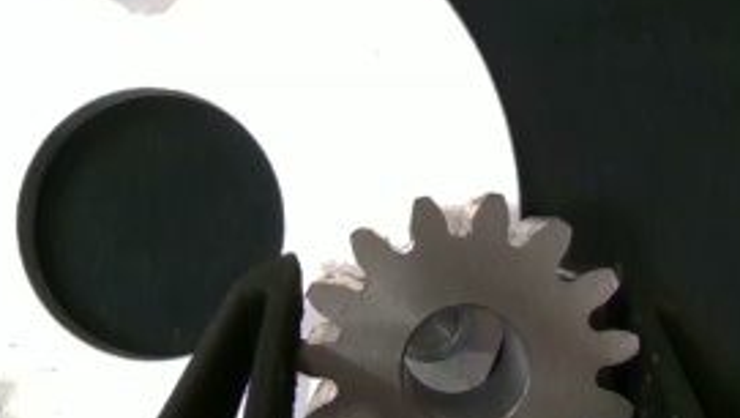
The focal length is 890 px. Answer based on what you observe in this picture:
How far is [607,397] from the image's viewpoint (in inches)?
4.25

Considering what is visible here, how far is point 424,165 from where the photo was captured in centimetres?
16.0

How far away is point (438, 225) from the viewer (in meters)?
0.108

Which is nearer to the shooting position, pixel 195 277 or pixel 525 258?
pixel 525 258

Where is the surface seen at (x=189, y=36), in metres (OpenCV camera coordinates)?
(-0.032, -0.030, 0.164)

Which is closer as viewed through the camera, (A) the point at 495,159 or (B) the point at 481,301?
(B) the point at 481,301

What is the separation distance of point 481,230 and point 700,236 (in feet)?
0.256

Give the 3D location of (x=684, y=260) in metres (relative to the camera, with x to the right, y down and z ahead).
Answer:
(0.060, 0.010, 0.168)

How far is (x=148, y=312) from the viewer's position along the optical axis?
16.9cm

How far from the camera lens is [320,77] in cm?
16.2

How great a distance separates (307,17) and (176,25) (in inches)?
0.93

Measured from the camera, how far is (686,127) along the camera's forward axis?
17.0 centimetres

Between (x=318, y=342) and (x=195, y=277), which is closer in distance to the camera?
(x=318, y=342)

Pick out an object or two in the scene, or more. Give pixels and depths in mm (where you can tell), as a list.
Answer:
- silver planetary gear [468, 367]
- white carrier disc [162, 99]: 172 mm

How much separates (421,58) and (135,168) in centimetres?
5.8

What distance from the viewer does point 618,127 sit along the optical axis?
0.170 meters

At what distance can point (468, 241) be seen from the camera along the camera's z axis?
10.8cm

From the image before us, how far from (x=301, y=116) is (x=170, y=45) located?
0.088ft
